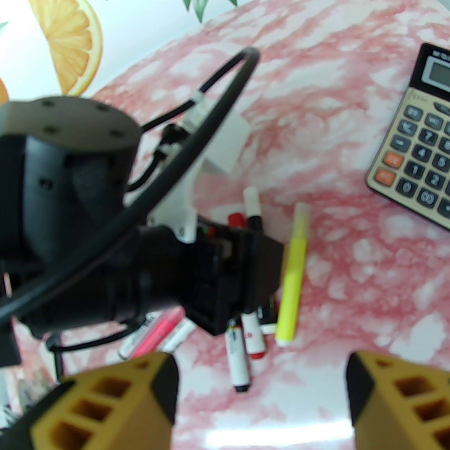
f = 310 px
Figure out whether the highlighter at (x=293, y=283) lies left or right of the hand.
right
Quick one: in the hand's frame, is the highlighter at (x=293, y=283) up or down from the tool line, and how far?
down: 3.4 inches
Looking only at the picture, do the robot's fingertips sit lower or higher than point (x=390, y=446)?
higher
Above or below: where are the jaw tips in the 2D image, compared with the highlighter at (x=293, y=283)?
below
